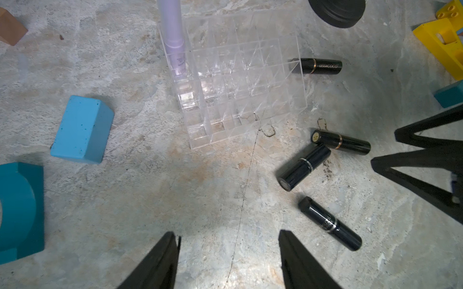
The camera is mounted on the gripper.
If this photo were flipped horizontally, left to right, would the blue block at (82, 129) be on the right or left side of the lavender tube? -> right
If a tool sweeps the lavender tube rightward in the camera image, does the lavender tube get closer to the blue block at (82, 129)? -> no
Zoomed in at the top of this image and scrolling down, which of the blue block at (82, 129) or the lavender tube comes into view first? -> the lavender tube
